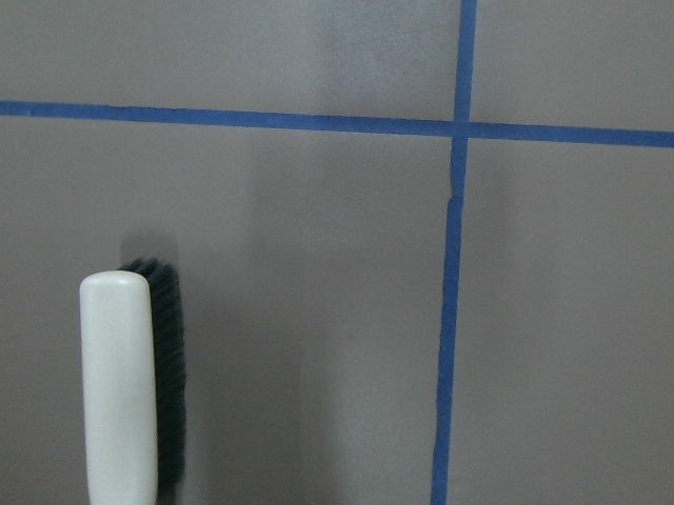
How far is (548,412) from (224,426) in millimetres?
209

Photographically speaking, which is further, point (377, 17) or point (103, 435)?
point (377, 17)

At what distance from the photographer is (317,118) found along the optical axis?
0.316 metres

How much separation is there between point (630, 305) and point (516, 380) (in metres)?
0.086

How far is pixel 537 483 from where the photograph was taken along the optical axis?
1.018ft

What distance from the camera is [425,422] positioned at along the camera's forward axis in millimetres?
314

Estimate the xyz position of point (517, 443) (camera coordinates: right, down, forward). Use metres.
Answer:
(0.115, 0.123, 0.311)

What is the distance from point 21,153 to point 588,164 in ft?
1.219

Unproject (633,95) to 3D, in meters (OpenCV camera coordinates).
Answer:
(0.186, -0.098, 0.306)

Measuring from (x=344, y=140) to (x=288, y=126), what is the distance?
0.125 feet

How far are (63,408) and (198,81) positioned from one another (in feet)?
0.778

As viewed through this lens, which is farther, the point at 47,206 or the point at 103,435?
the point at 47,206

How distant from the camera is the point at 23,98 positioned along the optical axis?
32.6 centimetres

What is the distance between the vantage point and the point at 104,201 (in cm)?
32.4

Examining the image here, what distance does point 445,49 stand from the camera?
311mm

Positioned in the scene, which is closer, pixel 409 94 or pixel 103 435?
pixel 103 435

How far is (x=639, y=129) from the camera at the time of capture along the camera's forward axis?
1.003 ft

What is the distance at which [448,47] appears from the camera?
311 mm

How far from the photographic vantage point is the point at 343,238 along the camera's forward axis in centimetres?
31.6

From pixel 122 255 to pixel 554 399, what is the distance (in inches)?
11.64

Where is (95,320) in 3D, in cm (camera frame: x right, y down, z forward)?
(-13.8, 4.0, 27.7)
